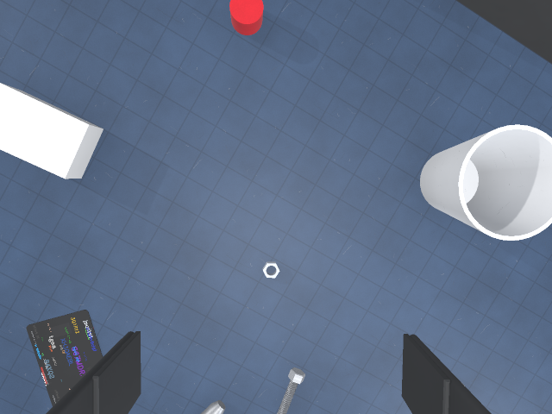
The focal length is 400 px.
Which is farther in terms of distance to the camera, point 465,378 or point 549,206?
point 465,378

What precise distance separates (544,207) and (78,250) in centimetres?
36.5

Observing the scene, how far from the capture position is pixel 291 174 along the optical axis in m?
0.345

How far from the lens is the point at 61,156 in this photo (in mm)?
302

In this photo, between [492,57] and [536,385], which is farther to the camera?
[536,385]

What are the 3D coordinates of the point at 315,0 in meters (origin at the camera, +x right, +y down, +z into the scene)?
(0.033, -0.174, 0.334)

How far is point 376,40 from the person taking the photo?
0.340m

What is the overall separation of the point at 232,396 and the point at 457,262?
0.238m

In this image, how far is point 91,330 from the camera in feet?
1.130

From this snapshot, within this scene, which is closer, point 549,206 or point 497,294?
point 549,206

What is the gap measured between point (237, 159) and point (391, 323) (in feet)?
0.664

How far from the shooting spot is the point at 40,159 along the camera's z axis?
30.2 cm

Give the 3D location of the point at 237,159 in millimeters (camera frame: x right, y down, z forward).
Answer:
(-33, -41, 341)

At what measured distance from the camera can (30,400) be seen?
34.7cm

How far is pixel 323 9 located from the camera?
13.18 inches

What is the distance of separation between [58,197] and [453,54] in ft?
1.182

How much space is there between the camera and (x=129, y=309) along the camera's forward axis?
346 mm
